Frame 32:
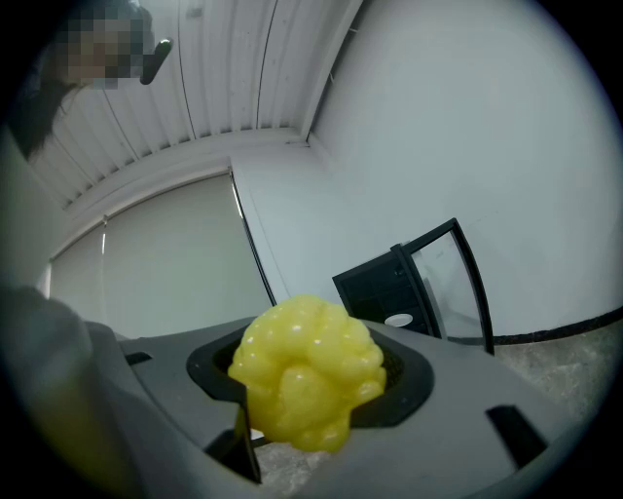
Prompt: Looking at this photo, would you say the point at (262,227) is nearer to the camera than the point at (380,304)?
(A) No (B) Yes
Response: A

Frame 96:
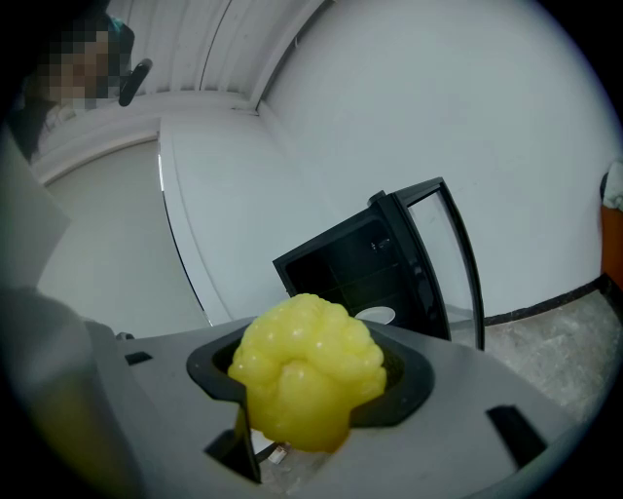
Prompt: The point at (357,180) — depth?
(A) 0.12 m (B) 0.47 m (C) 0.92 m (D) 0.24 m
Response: C

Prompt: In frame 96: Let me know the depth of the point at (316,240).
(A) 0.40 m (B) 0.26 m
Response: A

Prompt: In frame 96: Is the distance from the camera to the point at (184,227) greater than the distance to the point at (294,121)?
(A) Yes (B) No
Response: B

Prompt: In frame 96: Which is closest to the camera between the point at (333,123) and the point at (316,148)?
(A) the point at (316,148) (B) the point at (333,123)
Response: B

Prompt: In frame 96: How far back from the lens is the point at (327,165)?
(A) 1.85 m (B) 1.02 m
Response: B

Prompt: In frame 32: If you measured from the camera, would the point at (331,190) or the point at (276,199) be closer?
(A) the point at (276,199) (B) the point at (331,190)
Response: A

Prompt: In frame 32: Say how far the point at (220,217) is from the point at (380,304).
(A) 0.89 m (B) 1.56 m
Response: B

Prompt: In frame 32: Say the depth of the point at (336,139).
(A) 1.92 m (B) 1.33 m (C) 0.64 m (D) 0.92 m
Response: B

